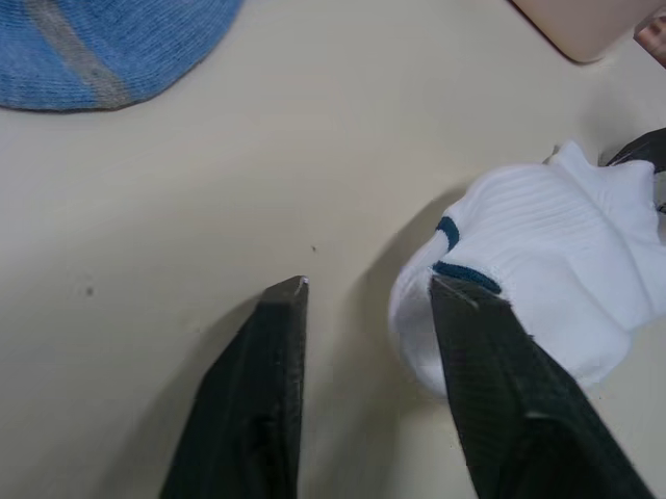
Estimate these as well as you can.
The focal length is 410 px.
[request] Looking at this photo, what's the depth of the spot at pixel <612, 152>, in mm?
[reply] 267 mm
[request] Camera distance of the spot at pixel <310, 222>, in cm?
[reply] 11.5 cm
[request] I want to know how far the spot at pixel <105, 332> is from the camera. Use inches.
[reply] 3.2 in
